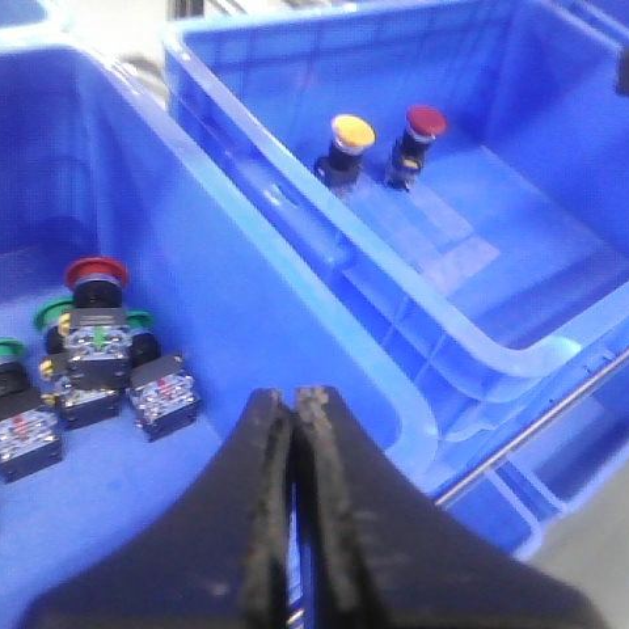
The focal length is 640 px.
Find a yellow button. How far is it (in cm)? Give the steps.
Location: (355, 134)
Opposite edges: (333, 131), (374, 131)
Size in the image = 374 − 333 = 41 px
Actual size ≈ 3.7 cm
Depth = focal length × actual size ÷ size in the image = 640 × 3.7 ÷ 41 = 57.8 cm
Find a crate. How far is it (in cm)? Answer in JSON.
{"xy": [20, 163], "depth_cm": 41.9}
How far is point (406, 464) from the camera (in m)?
0.245
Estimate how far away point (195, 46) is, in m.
0.450
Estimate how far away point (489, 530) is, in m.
0.938
